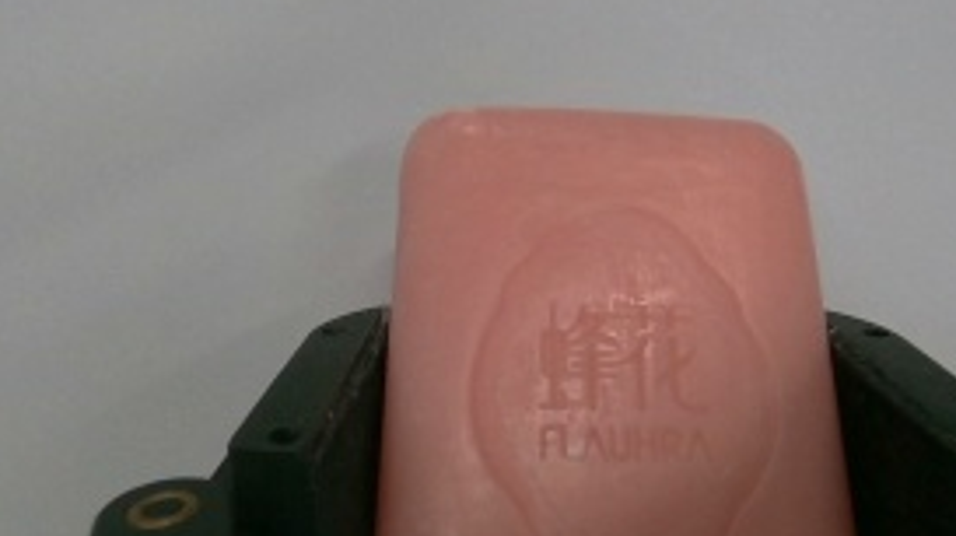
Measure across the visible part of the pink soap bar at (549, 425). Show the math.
Physical size ≈ 4.6 cm
Opposite edges: (386, 425), (835, 425)
Size in the image = 835 - 386 = 449 px
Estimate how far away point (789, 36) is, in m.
0.138
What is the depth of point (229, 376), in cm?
11.0
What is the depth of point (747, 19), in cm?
13.9
